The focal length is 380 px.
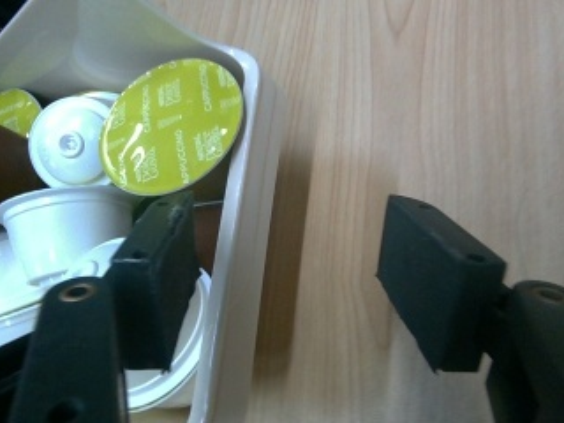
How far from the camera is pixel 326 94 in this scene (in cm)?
18.4

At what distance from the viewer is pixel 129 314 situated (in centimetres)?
7.2

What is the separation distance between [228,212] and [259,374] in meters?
0.084

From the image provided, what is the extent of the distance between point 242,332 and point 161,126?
0.072m

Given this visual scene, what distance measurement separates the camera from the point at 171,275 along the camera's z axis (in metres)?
0.079

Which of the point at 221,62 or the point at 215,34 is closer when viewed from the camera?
the point at 221,62

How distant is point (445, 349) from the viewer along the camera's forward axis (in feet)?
0.256

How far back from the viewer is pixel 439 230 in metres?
0.084

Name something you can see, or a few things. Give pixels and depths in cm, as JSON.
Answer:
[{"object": "smaller lid", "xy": [13, 110], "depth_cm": 17.1}]

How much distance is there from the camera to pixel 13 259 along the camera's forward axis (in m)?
0.142

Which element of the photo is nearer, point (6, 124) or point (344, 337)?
point (344, 337)

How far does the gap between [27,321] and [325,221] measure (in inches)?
4.91

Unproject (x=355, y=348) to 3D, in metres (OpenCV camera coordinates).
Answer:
(0.026, 0.050, 0.141)

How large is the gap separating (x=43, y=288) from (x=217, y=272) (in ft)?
0.250

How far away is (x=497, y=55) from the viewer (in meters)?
0.139

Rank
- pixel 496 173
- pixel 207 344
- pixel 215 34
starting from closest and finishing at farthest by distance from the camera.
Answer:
pixel 207 344
pixel 496 173
pixel 215 34

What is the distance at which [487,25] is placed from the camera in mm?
144

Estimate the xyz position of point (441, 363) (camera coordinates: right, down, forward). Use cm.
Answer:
(3.2, 3.1, 8.0)
